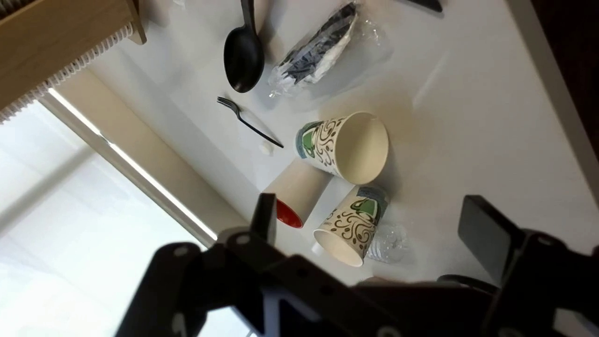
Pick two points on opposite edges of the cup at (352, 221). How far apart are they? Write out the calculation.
Physical size ≈ 7.1 cm
Endpoints: (332, 212), (375, 231)
Apparent size = √((375 - 332)² + (231 - 212)²) = 47 px
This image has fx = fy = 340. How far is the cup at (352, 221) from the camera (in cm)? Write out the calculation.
Distance = focal length · physical size / apparent size = 340 · 7.1 / 47 = 51.4 cm
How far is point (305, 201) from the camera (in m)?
0.539
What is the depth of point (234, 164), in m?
0.867
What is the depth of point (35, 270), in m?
0.997
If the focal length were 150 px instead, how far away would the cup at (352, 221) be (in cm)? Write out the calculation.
Distance = focal length · physical size / apparent size = 150 · 7.1 / 47 = 22.7 cm
